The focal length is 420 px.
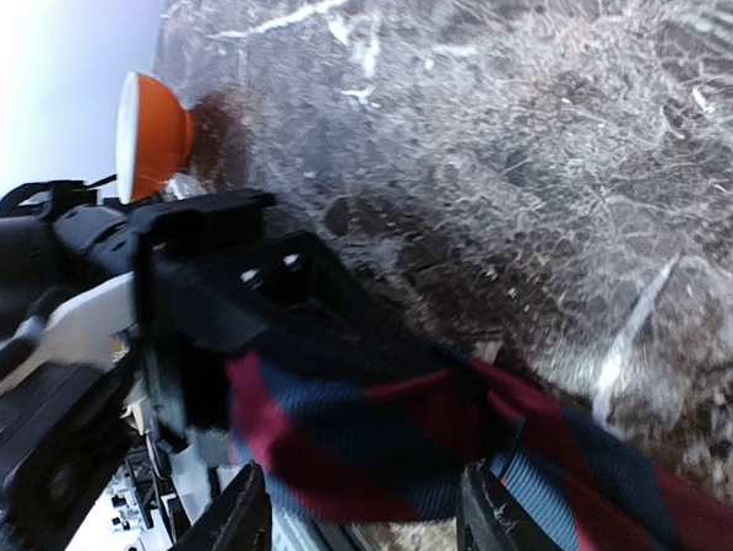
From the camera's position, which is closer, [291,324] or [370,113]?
[291,324]

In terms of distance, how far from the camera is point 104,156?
553mm

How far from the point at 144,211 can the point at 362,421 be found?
92 millimetres

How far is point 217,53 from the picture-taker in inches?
10.75

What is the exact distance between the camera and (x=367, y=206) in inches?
6.15

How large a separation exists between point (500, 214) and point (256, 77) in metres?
0.180

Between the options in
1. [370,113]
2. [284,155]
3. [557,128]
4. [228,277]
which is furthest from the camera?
[284,155]

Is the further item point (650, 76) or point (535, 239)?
point (535, 239)

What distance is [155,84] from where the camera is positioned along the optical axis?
11.57 inches

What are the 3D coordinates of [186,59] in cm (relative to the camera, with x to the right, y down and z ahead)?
(-17.2, -20.7, 34.1)

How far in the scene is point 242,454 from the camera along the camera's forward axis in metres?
0.109

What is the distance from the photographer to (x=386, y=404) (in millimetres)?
99

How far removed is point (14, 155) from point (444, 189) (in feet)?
2.156

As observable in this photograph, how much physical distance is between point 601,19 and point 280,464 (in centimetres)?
13.7

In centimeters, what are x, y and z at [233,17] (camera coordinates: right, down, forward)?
(-9.3, -18.1, 24.7)

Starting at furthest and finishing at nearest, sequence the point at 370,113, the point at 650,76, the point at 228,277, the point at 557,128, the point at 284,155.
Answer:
the point at 284,155, the point at 370,113, the point at 228,277, the point at 557,128, the point at 650,76

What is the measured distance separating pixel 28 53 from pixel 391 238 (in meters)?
0.615

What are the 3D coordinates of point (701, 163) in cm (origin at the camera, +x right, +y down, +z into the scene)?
(7.2, -2.4, 6.8)

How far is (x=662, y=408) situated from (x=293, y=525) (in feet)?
0.775

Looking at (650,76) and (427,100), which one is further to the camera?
(427,100)

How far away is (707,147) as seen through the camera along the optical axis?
0.066 m

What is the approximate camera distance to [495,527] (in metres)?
0.065

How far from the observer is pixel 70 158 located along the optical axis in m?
0.519
